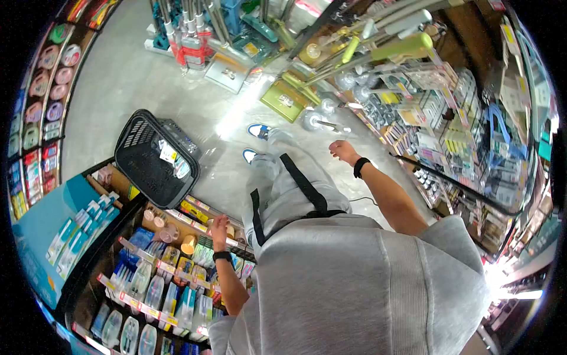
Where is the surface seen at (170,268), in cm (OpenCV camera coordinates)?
(-56.4, 45.6, 65.7)

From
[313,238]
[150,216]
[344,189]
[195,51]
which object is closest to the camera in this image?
[313,238]

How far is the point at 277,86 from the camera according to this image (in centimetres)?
110.9

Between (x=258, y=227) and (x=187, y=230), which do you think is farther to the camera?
(x=187, y=230)

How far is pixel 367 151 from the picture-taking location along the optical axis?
1474 millimetres

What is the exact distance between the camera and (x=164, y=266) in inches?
25.35

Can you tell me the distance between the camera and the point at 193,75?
0.999m

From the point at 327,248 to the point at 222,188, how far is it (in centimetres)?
119.9

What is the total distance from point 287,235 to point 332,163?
1.181 metres

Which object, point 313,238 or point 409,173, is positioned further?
point 409,173

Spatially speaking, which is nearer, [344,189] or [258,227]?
[258,227]

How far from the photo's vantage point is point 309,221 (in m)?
0.314

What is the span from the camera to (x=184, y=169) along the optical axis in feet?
3.648

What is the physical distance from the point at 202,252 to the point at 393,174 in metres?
1.868

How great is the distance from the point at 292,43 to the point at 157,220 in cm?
136.3

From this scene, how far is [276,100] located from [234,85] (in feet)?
0.989

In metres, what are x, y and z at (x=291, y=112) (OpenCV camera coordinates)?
(0.032, -0.433, 1.229)

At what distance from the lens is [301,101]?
121.3cm

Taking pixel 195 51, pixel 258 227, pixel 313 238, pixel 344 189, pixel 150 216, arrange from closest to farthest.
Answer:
1. pixel 313 238
2. pixel 258 227
3. pixel 195 51
4. pixel 150 216
5. pixel 344 189

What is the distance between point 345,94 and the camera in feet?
3.658

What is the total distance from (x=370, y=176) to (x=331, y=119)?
0.936 m

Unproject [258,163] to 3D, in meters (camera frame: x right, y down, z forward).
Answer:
(-0.186, -0.072, 1.195)

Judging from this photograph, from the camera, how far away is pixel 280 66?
1.115m
